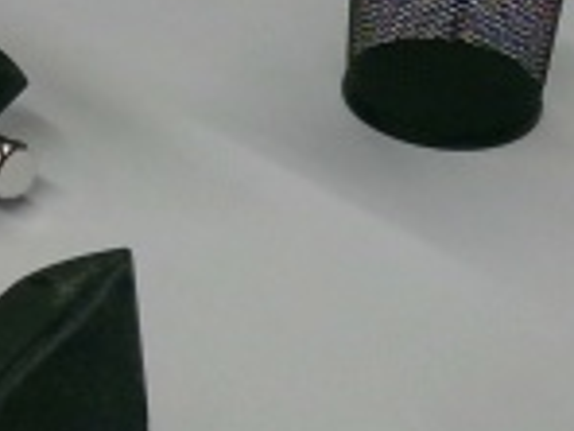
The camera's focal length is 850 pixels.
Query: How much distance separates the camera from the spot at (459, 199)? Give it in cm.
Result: It's about 29 centimetres away.
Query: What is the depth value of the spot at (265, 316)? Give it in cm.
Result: 25 centimetres or so.
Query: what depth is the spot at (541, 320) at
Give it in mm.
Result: Maybe 244 millimetres.
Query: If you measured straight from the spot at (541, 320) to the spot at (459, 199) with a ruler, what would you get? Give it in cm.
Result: roughly 6 centimetres
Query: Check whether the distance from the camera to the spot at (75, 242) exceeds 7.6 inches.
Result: yes
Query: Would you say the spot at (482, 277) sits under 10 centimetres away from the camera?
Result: no
